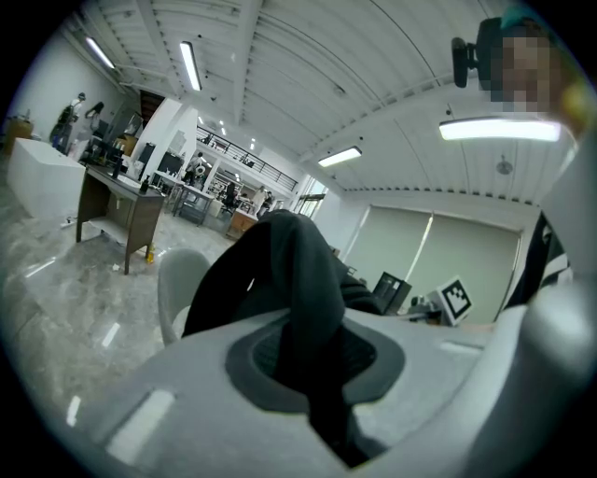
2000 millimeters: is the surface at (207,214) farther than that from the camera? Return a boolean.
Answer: true
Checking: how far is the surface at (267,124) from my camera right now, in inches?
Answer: 108.1 inches
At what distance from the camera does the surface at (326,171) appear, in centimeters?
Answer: 400.9 centimeters
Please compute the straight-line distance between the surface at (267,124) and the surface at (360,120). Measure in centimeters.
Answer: 224.4 centimeters
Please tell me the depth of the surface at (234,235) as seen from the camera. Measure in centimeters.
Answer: 333.5 centimeters
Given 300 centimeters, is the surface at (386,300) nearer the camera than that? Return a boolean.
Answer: true
